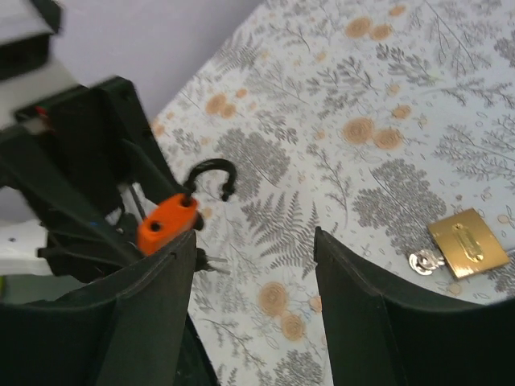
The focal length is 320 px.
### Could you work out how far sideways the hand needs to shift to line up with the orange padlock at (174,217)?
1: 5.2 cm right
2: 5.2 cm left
2: 5.2 cm left

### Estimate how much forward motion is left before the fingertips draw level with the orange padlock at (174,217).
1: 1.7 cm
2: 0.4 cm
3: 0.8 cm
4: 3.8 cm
4: 3.8 cm

